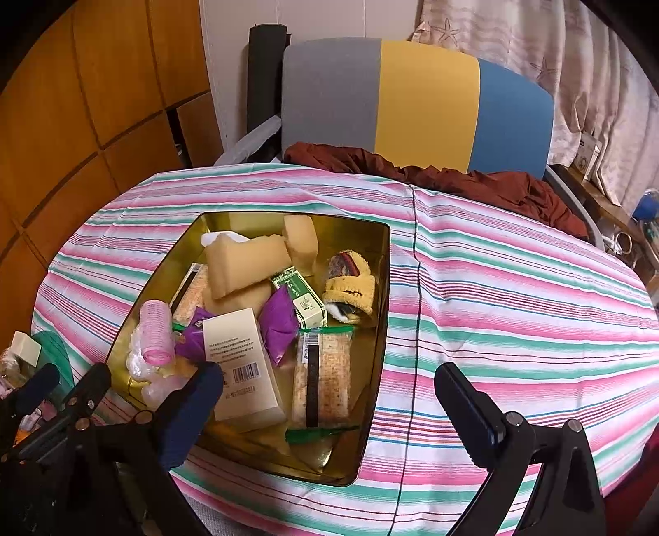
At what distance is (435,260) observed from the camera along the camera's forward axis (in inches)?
13.32

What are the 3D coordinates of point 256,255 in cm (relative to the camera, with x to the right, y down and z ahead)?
(-6.8, -3.1, 23.3)

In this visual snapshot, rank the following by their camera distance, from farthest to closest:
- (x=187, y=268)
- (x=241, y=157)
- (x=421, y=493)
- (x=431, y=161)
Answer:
(x=431, y=161) → (x=241, y=157) → (x=187, y=268) → (x=421, y=493)

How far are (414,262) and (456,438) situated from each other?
0.219 metres

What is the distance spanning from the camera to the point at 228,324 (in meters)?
0.211

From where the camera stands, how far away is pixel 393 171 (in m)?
0.487

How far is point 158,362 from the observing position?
0.202m

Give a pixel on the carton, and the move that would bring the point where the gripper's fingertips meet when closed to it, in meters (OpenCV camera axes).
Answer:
(243, 363), offset (-0.068, 0.023, 0.058)

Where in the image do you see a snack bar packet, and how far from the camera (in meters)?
(323, 379), 0.210 meters

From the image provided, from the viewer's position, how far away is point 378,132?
2.641 ft

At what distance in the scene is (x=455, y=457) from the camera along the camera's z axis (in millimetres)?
178

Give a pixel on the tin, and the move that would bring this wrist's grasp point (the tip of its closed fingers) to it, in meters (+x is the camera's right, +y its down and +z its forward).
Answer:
(383, 289), offset (0.054, -0.036, 0.119)

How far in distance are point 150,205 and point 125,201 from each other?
15.1 cm

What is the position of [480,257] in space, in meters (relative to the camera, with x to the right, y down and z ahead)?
(0.229, -0.046, 0.331)

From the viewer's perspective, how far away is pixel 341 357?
227mm

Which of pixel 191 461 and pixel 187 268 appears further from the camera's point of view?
pixel 187 268

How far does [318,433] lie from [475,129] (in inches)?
40.62

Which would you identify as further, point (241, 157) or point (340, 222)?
point (241, 157)

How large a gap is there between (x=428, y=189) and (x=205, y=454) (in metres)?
0.555

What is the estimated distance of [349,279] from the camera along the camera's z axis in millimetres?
249
